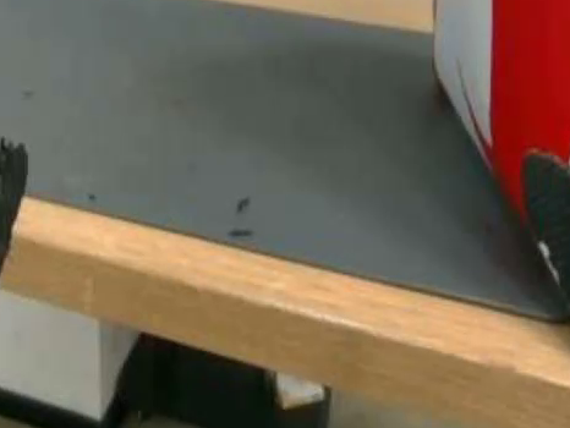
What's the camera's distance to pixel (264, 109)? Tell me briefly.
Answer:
Pixel (264, 109) is at a depth of 409 mm.
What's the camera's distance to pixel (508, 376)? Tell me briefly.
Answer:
Pixel (508, 376) is at a depth of 251 mm.
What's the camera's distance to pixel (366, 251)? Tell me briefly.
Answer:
Pixel (366, 251) is at a depth of 291 mm.
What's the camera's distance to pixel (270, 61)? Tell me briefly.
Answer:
Pixel (270, 61) is at a depth of 484 mm.
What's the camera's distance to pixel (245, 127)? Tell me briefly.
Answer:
Pixel (245, 127) is at a depth of 380 mm.
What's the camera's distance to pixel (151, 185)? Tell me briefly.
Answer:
Pixel (151, 185) is at a depth of 311 mm.
